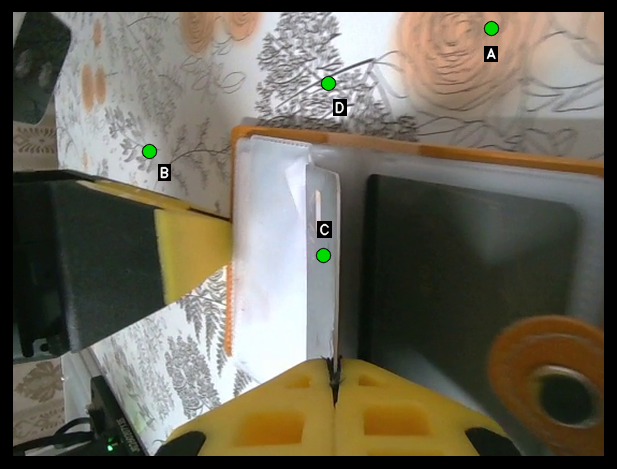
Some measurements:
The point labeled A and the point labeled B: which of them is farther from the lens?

the point labeled B

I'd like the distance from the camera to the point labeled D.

13.6 cm

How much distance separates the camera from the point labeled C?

11.8 cm

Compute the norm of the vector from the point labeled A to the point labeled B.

22.6 cm

